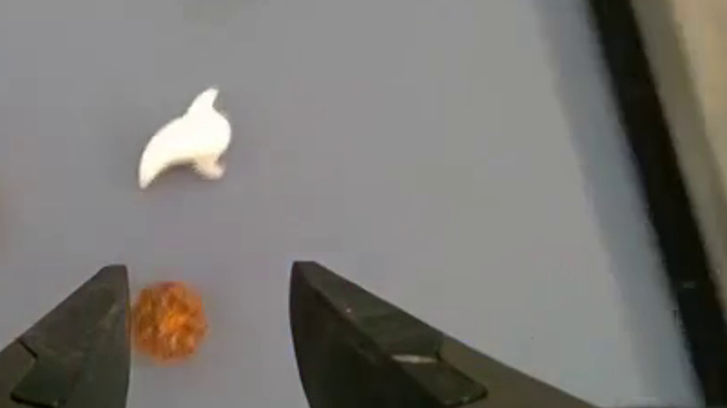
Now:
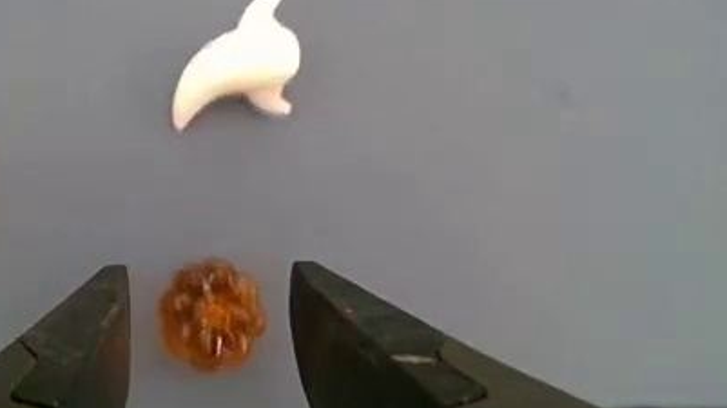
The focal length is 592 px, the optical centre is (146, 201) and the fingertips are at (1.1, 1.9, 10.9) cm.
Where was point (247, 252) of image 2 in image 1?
[198, 278]
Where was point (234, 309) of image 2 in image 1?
[186, 318]
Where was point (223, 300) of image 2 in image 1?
[177, 311]
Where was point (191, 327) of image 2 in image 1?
[153, 332]
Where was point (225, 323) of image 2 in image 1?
[179, 330]
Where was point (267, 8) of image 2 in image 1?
[208, 100]
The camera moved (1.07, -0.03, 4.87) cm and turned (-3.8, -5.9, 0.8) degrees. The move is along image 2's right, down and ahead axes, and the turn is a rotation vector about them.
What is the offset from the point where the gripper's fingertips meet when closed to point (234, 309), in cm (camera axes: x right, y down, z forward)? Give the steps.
Match in image 1: (186, 318)
Lens distortion: small
Without the rotation = (186, 318) rotated by (3.8, 5.9, -0.8) degrees = (249, 278)
Disparity in y = 278 − 309 = -31 px
Pixels from centre = 278 − 201 = 77 px
Depth = (focal length × move down − pixels from centre × move ahead) ÷ disparity = (592 × (-0.03) − 77 × 4.87) ÷ (-31) = (-17.76 − 374.99) ÷ (-31) = -392.75 ÷ (-31) = 12.7 cm
Right of the camera = (x − centre x) × depth ÷ focal length = (234 − 146) × 12.7 ÷ 592 = 1.9 cm
Down from the camera = (y − centre y) × depth ÷ focal length = (309 − 201) × 12.7 ÷ 592 = 2.3 cm
Offset = (right, down, depth) − fingertips = (1.9, 2.3, 12.7) − (1.1, 1.9, 10.9) = (0.8, 0.4, 1.8) cm
Between the fingers? no
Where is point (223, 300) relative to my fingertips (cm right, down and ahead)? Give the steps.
Match in image 1: (177, 311)
Lens distortion: small
Without the rotation = (177, 311) rotated by (3.8, 5.9, -0.8) degrees = (239, 271)
Disparity in y = 271 − 300 = -29 px
Pixels from centre = 271 − 201 = 70 px
Depth = (focal length × move down − pixels from centre × move ahead) ÷ disparity = (592 × (-0.03) − 70 × 4.87) ÷ (-29) = (-17.76 − 340.9) ÷ (-29) = -358.66 ÷ (-29) = 12.4 cm
Right of the camera = (x − centre x) × depth ÷ focal length = (223 − 146) × 12.4 ÷ 592 = 1.6 cm
Down from the camera = (y − centre y) × depth ÷ focal length = (300 − 201) × 12.4 ÷ 592 = 2.1 cm
Offset = (right, down, depth) − fingertips = (1.6, 2.1, 12.4) − (1.1, 1.9, 10.9) = (0.5, 0.2, 1.5) cm
Between the fingers? maybe
